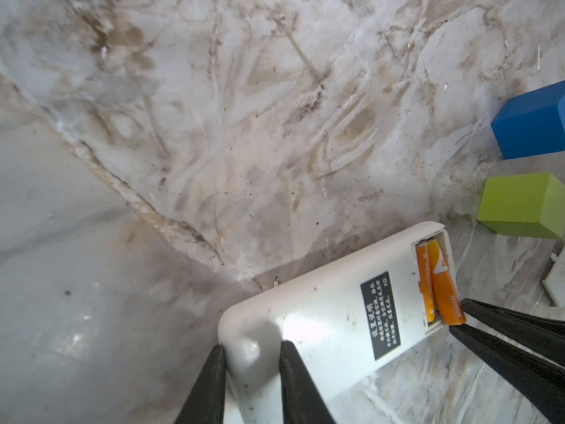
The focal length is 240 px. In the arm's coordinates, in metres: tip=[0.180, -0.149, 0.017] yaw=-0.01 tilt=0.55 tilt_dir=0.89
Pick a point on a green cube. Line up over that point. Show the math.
Green cube: at (525, 204)
Where the gripper would land: (249, 360)
Gap right in the picture ≈ 0.173 m
Gap up in the picture ≈ 0.059 m
Picture right, in the arm's axes = (cos(yaw), sin(yaw)) = (cos(-0.01), sin(-0.01)) = (1.000, -0.010)
Picture up, in the arm's axes = (-sin(yaw), cos(yaw)) = (0.010, 1.000)
Move = gap right × picture right + gap up × picture up = 0.173 × (1.000, -0.010) + 0.059 × (0.010, 1.000) = (0.174, 0.057) m
New position = tip + move = (0.180, -0.149) + (0.174, 0.057) = (0.354, -0.092) m
Length of the move = √(0.174² + 0.057²) = 0.183 m
Lined up before moving (within 0.02 m)? 0.183 ≥ 0.02, so no
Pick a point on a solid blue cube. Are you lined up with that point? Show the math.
Solid blue cube: at (521, 128)
Where the gripper would land: (249, 360)
Gap right in the picture ≈ 0.187 m
Gap up in the picture ≈ 0.104 m
Picture right, in the arm's axes = (cos(yaw), sin(yaw)) = (cos(-0.01), sin(-0.01)) = (1.000, -0.010)
Picture up, in the arm's axes = (-sin(yaw), cos(yaw)) = (0.010, 1.000)
Move = gap right × picture right + gap up × picture up = 0.187 × (1.000, -0.010) + 0.104 × (0.010, 1.000) = (0.188, 0.102) m
New position = tip + move = (0.180, -0.149) + (0.188, 0.102) = (0.368, -0.047) m
Length of the move = √(0.188² + 0.102²) = 0.214 m
Lined up (within 0.02 m)? 0.214 ≥ 0.02, so no
